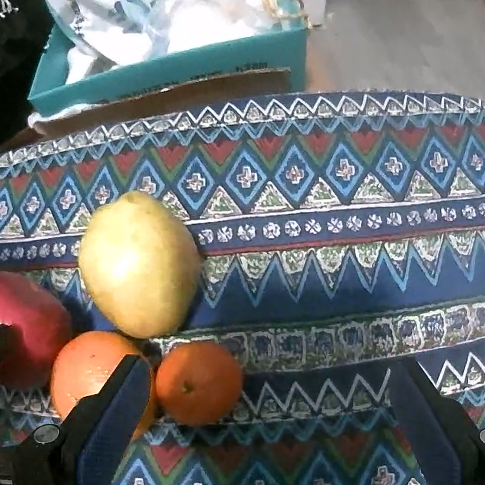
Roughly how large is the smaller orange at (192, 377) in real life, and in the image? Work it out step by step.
Actual span ≈ 4.3 cm
Edges: (168, 352), (227, 412)
Span in the image = √((227 - 168)² + (412 - 352)²) = 84 px
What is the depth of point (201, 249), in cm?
24.2
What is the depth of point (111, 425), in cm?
8.3
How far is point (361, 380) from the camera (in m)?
0.202
